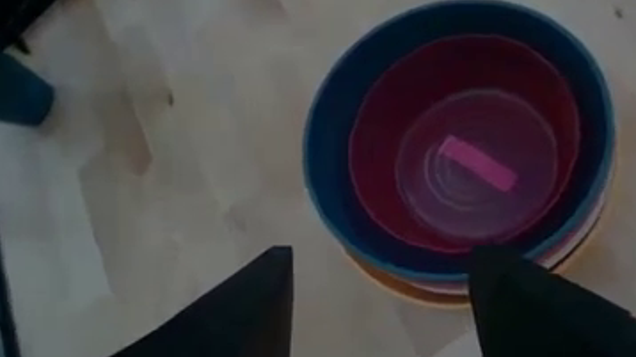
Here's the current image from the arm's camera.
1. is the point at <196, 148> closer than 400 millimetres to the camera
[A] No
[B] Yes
A
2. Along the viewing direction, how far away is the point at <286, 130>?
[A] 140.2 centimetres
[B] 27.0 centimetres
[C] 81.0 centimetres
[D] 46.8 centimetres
D
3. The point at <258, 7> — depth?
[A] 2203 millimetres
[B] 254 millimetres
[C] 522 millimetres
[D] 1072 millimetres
C
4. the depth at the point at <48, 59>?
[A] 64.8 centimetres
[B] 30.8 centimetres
A
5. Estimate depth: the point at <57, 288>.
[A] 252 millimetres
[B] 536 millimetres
B
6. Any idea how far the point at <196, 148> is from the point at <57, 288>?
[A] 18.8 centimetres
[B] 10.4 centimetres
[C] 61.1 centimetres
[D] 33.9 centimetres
A
